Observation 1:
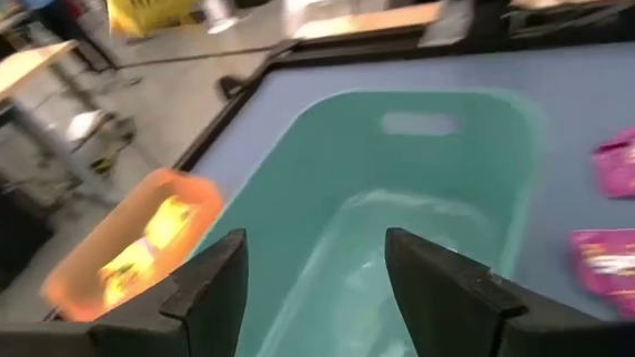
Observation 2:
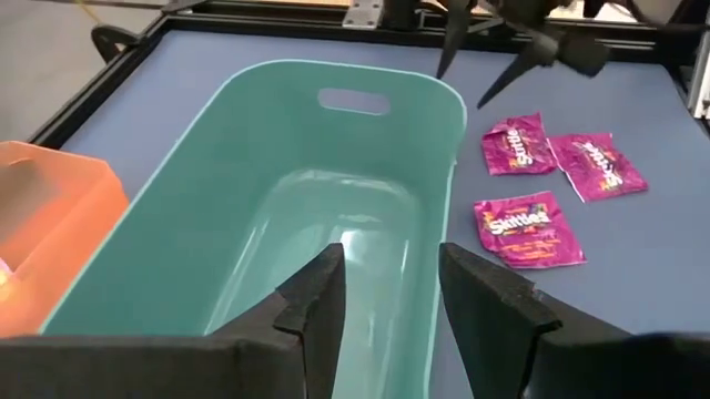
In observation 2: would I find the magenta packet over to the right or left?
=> right
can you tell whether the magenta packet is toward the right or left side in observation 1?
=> right
